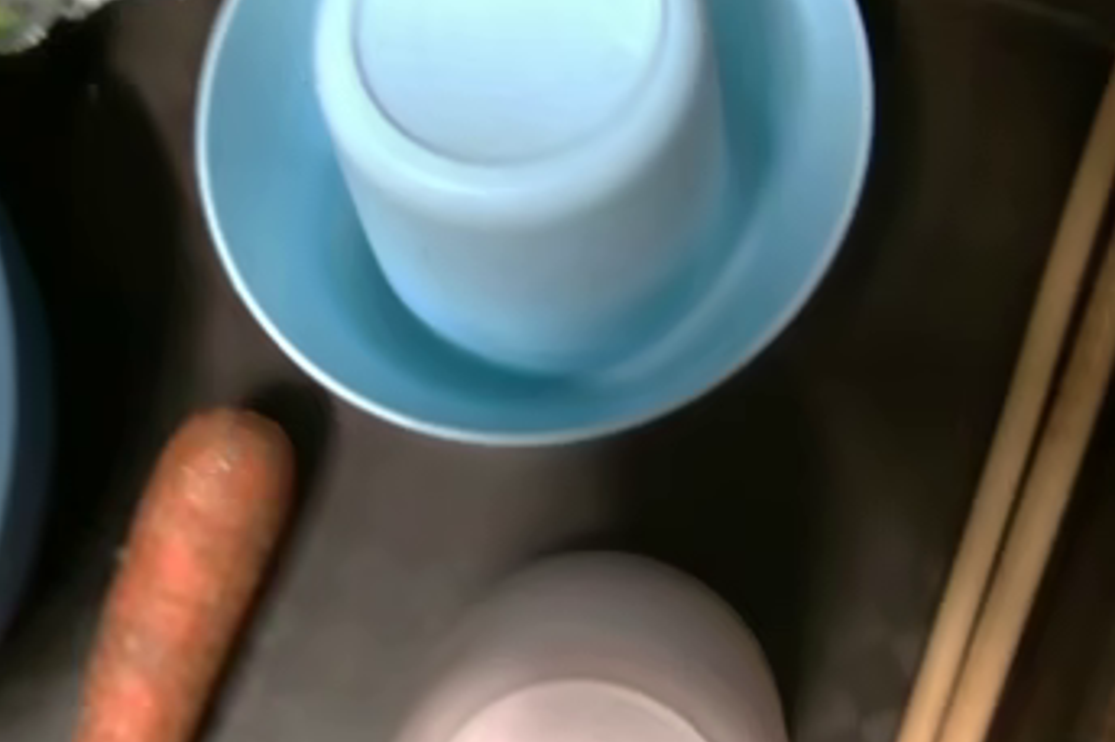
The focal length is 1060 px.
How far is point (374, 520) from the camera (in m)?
0.230
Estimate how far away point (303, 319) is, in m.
0.195
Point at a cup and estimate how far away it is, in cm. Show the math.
Position in the image: (510, 27)
Opposite edges: (328, 124), (721, 124)
Size in pixels = 721 - 328 = 393 px
Real size ≈ 5.9 cm
Distance = focal length * real size / size in pixels = 1060 * 5.9 / 393 = 15.9 cm
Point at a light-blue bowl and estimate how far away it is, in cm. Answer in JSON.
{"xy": [786, 11], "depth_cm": 18.7}
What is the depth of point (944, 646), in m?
0.210
